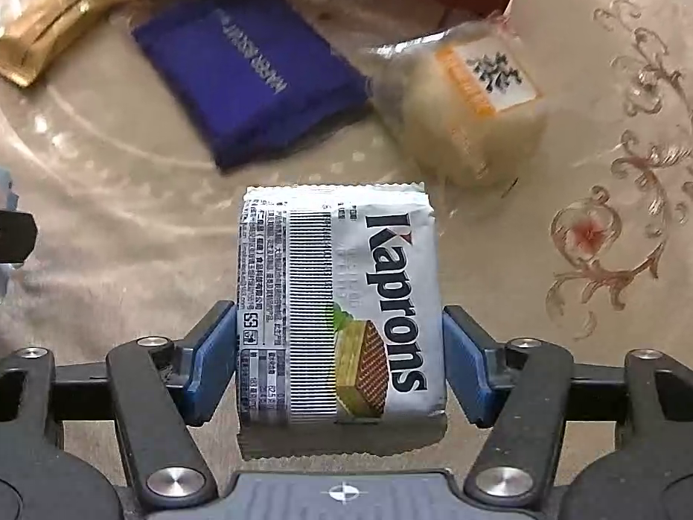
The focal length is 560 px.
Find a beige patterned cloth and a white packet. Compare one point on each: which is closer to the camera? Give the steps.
Beige patterned cloth: pixel (677, 215), depth ≈ 21.6 cm
White packet: pixel (338, 283), depth ≈ 12.6 cm
Comparison: 12.6 < 21.6
Closer: white packet
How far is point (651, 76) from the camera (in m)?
0.255
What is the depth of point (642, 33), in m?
0.270
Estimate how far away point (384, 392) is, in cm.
11.6
